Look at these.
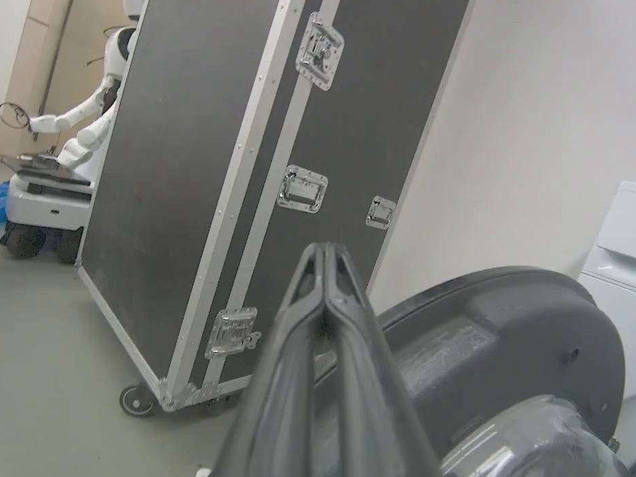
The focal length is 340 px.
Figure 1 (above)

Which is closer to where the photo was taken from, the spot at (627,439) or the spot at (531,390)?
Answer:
spot at (531,390)
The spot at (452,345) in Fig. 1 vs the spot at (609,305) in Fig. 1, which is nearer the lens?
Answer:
spot at (452,345) in Fig. 1
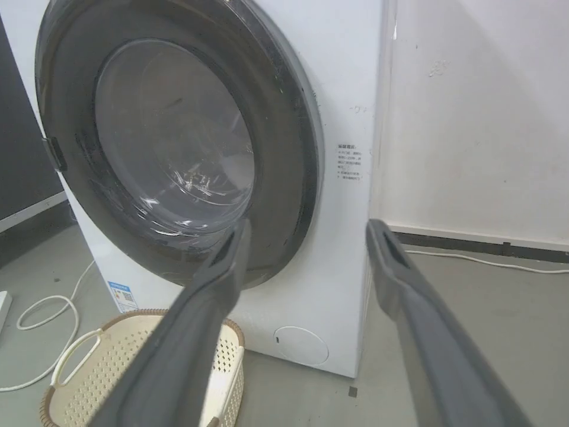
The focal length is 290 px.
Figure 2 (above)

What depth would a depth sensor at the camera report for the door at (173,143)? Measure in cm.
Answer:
50.8
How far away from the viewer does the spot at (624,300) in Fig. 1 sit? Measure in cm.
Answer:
39.2
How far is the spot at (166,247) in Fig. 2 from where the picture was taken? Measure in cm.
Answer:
52.6
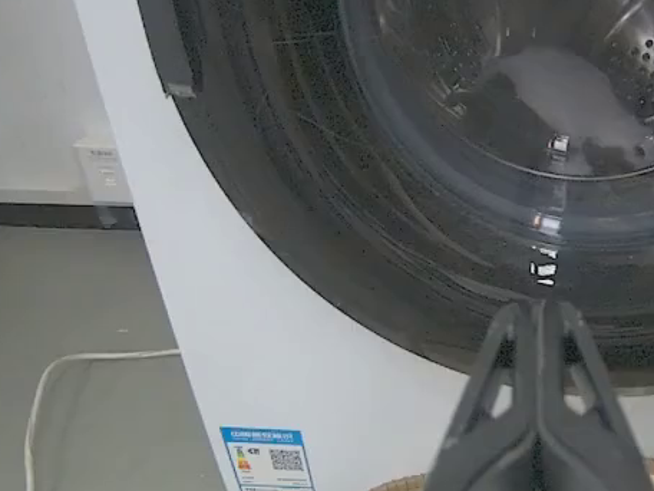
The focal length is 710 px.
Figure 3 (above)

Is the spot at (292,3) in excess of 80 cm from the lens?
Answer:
No.
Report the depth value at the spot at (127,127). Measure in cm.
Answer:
49.6
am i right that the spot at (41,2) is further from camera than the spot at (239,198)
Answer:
Yes.
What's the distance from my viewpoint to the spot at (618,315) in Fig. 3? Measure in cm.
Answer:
42.8
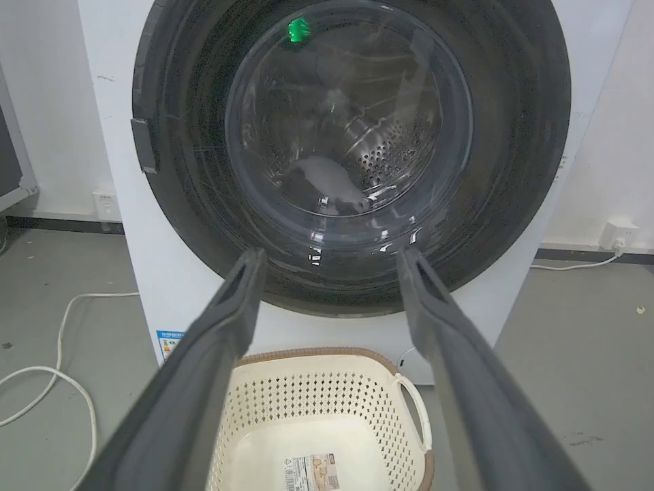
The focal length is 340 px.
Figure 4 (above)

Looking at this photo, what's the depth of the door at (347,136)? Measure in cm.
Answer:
45.1
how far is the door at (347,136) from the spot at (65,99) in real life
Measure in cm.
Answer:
94.6
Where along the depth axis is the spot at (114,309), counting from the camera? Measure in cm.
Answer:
82.6
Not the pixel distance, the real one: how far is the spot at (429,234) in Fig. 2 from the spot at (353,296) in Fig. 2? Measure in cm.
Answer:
59.0
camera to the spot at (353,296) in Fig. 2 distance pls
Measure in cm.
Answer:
46.8
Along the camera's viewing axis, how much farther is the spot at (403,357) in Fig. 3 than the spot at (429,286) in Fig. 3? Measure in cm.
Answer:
8.0
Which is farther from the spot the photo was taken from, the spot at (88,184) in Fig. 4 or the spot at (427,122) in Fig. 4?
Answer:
spot at (88,184) in Fig. 4
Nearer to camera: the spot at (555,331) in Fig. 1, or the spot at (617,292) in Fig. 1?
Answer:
spot at (555,331) in Fig. 1
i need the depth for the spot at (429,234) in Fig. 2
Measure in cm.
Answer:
92.8
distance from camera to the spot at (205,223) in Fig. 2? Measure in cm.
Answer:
54.7
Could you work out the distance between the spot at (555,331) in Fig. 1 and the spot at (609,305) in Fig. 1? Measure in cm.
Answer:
29.3
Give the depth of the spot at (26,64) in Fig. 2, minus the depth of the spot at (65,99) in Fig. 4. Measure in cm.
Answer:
-43.1
